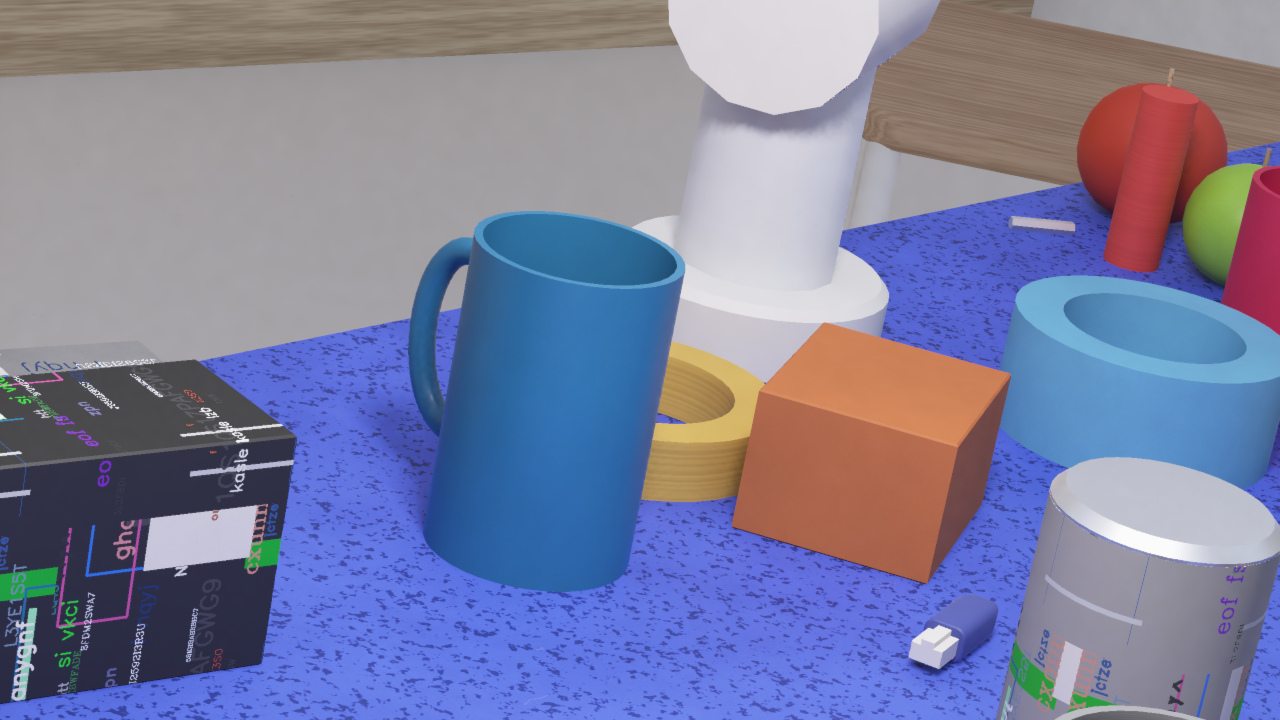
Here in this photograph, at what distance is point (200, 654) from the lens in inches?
44.86

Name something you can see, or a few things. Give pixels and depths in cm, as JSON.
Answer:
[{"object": "cylinder", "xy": [1150, 178], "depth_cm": 169.0}, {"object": "box", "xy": [870, 451], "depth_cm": 130.4}]

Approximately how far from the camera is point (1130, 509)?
43.84 inches

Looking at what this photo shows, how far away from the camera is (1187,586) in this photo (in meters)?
1.10

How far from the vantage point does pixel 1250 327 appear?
150.2cm

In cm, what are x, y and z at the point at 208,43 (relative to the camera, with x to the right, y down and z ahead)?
(-50.6, -37.1, 425.2)

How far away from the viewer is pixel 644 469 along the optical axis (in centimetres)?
126.0

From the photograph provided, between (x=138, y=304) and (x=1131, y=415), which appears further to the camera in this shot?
(x=138, y=304)

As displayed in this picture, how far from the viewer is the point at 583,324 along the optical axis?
1.21 meters

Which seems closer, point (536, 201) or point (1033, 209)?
point (1033, 209)

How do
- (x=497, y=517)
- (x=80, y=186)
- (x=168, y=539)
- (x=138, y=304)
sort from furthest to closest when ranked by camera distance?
(x=80, y=186), (x=138, y=304), (x=497, y=517), (x=168, y=539)

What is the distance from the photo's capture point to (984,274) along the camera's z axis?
1661 mm

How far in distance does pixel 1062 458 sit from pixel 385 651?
1.218 ft

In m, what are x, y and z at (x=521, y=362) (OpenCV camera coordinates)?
(-0.040, 0.001, 1.221)

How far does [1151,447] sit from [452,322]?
0.29m

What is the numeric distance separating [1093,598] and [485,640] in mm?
214

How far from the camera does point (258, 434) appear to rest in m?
1.12

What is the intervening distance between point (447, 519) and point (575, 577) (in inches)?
1.92
